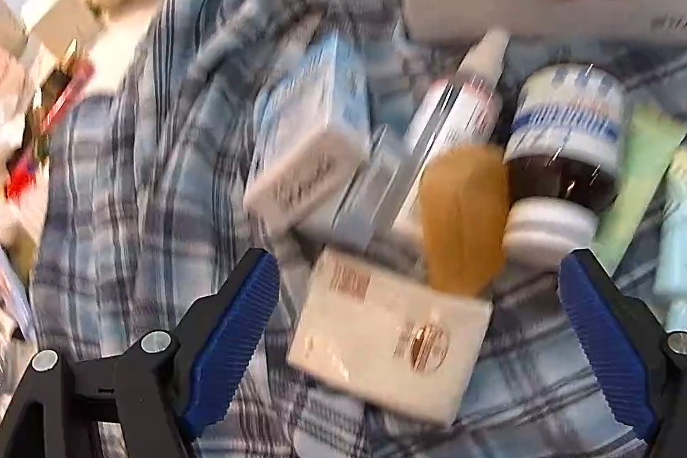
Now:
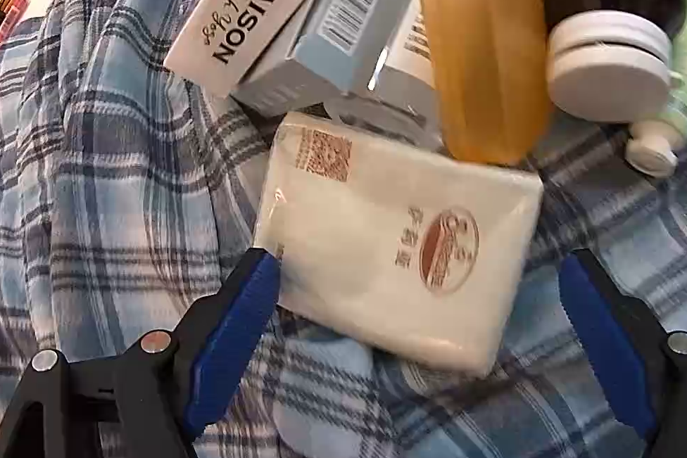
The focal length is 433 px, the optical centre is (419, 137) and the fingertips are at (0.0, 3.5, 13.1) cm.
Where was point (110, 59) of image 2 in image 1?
[187, 167]
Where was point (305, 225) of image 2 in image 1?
[332, 325]
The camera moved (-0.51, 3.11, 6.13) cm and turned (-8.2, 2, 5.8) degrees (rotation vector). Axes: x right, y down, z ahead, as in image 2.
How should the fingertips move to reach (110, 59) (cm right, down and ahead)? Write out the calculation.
Match in image 1: (187, 167)
Lens distortion: too large to triangulate
Depth by eye ≈ 13.8 cm
Right of the camera ≈ -12.3 cm
Down from the camera ≈ -3.1 cm
Offset = (right, down, depth) - fingertips = (-12.3, -3.1, 13.8) - (0.0, 3.5, 13.1) = (-12.3, -6.6, 0.7) cm
Is that point where the fingertips would close? no
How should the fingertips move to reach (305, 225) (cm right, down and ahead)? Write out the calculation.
Match in image 1: (332, 325)
Lens distortion: too large to triangulate
Depth by eye ≈ 10.7 cm
Right of the camera = (x - centre x) · depth / focal length = (305 - 419) · 10.7 / 433 = -2.8 cm
Down from the camera = (y - centre y) · depth / focal length = (225 - 137) · 10.7 / 433 = 2.2 cm
Offset = (right, down, depth) - fingertips = (-2.8, 2.2, 10.7) - (0.0, 3.5, 13.1) = (-2.8, -1.3, -2.4) cm
Is that point where the fingertips would close? maybe
